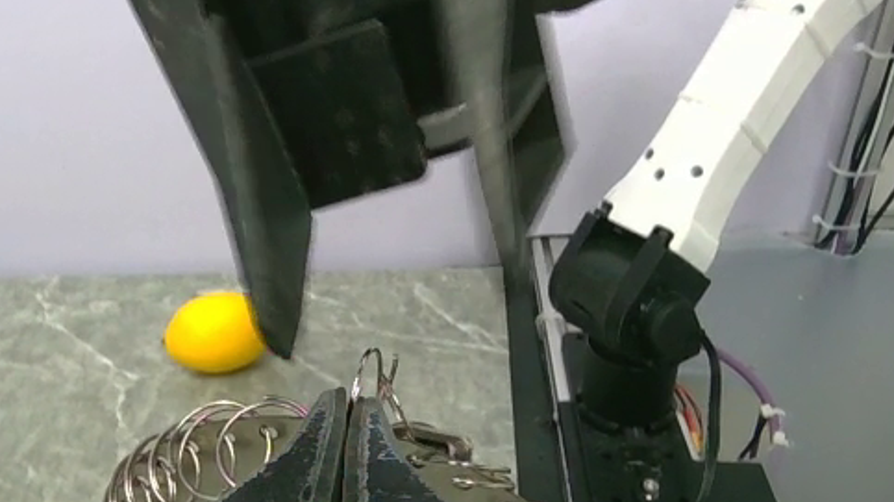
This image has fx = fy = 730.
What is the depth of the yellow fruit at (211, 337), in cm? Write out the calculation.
Physical span: about 6.7 cm
Edges: (199, 297), (223, 373)
Span in pixels = sqrt((223 - 199)^2 + (373 - 297)^2) = 80 px
Depth = focal length * physical span / span in pixels = 730 * 6.7 / 80 = 61.1 cm
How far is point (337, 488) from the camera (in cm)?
9.9
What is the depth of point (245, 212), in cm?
17.0
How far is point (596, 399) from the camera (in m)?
0.499
